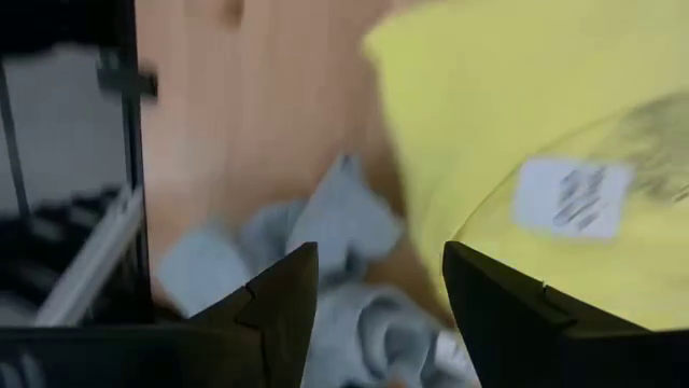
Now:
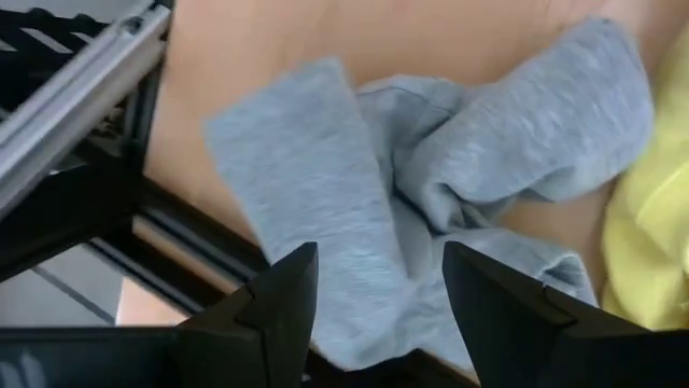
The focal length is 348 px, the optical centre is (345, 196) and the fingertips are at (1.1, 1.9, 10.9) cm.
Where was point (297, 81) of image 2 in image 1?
[203, 233]
